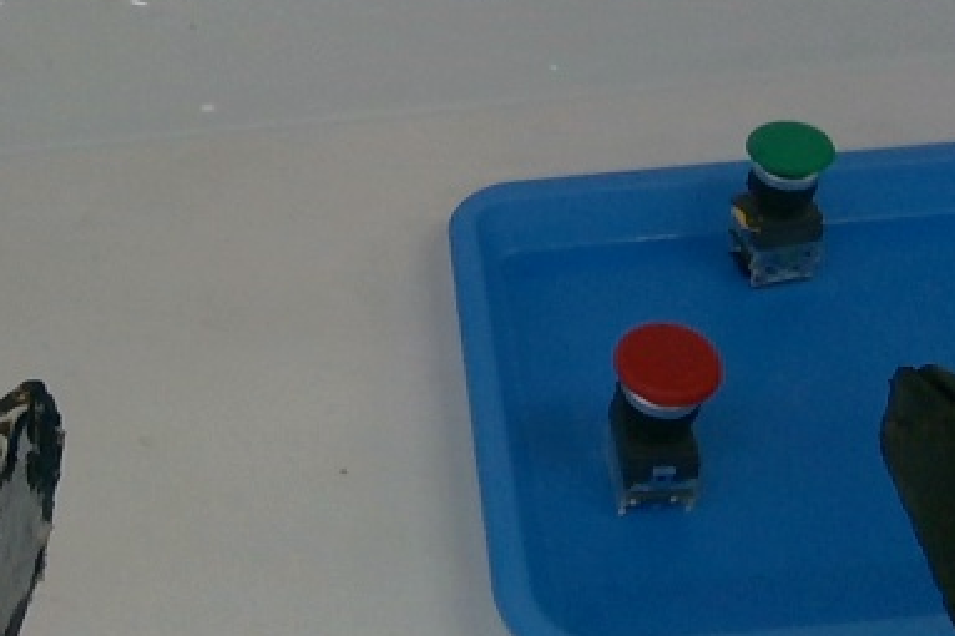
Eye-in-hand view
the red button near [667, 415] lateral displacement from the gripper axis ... right by 9.1 centimetres
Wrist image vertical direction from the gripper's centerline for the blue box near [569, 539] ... down
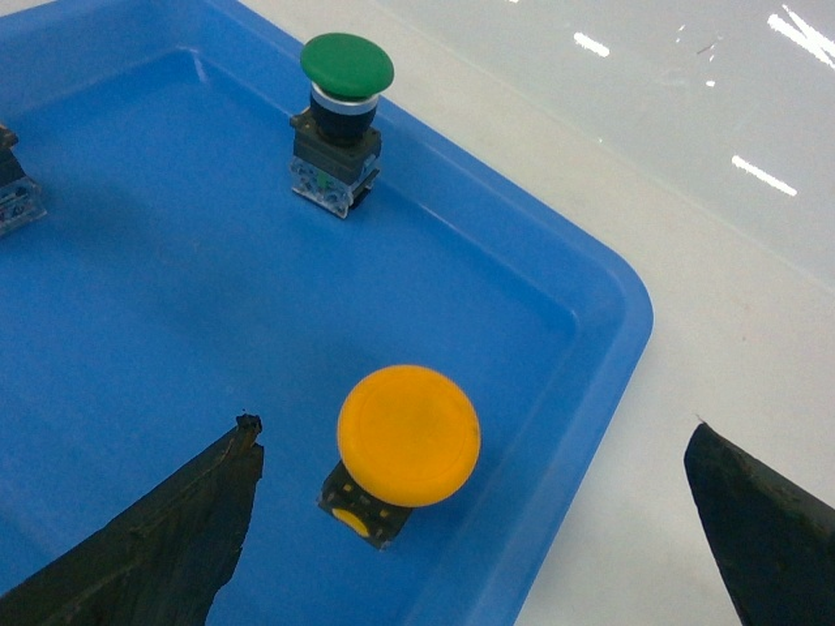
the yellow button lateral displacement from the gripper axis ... left by 1.4 centimetres
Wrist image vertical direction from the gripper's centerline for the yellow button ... down
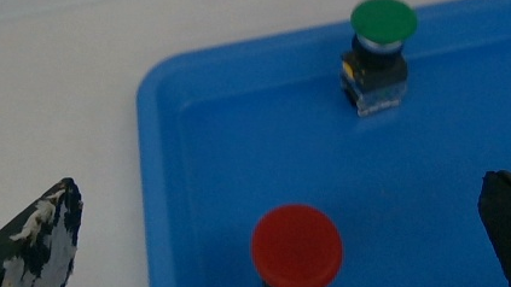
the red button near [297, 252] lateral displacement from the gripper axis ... right by 1.5 centimetres
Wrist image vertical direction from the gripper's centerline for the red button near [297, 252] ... down
